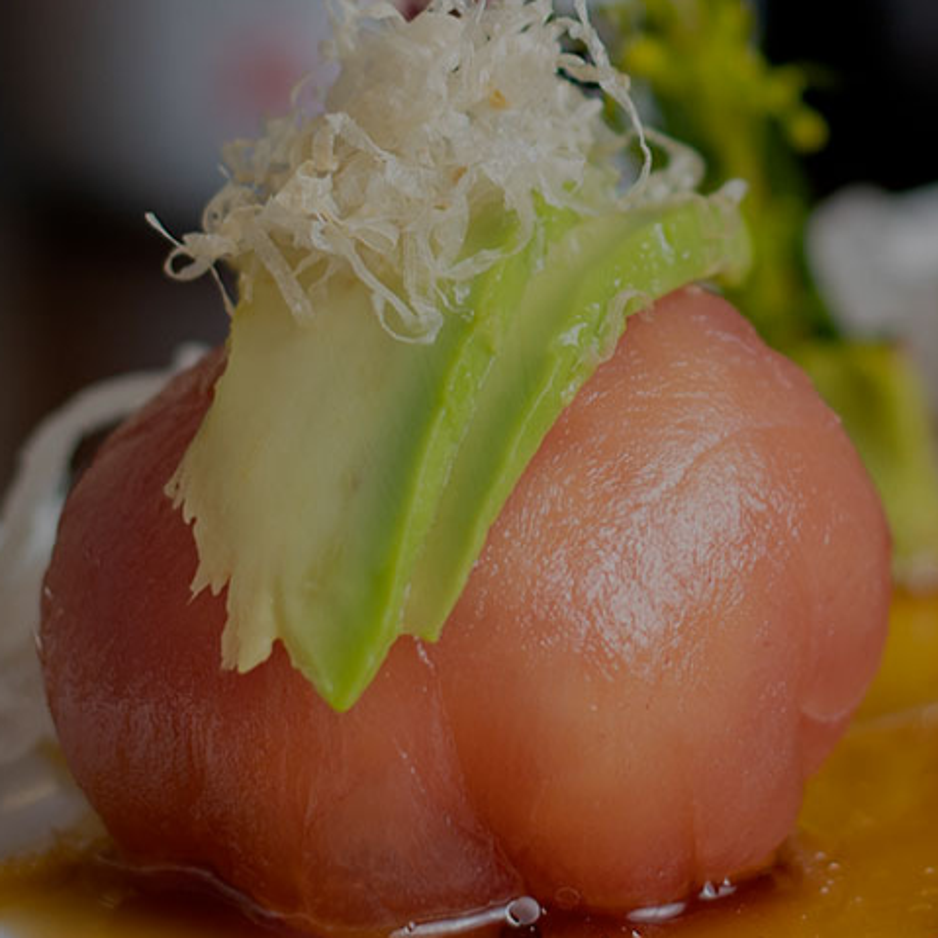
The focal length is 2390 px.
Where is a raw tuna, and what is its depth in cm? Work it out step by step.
Position in the image: (535, 670)
Edge pixels: (71, 764), (888, 559)
Apparent size = sqrt((888 - 71)^2 + (764 - 559)^2) = 842 px
True size ≈ 6.4 cm
Distance = focal length * true size / apparent size = 2390 * 6.4 / 842 = 18.2 cm
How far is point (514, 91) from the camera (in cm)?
18.6
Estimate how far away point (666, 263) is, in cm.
18.9
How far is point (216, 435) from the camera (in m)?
0.178
